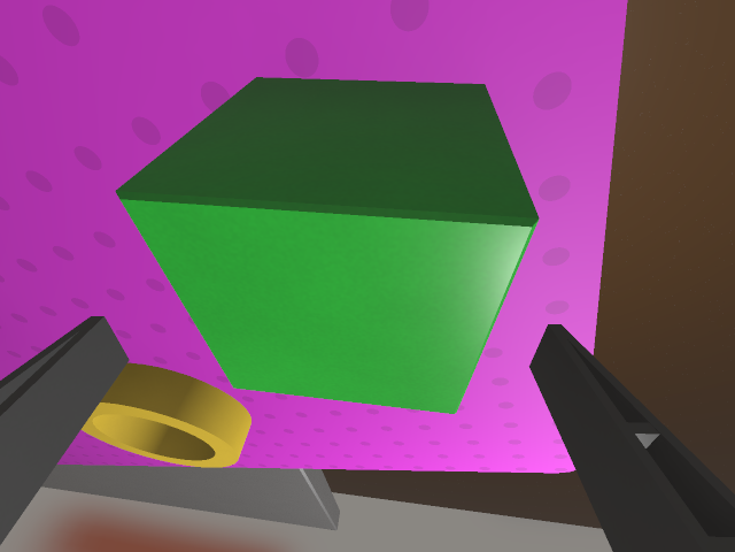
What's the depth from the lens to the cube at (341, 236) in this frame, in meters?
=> Roughly 0.043 m from the viewpoint.
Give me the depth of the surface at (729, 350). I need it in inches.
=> Around 55.6 in.
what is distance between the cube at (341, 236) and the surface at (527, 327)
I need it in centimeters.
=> About 11.3 cm.
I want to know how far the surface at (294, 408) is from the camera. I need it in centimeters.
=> The depth is 21.5 cm.
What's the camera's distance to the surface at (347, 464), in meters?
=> About 0.282 m from the camera.
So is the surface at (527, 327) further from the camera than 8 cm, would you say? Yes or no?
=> Yes
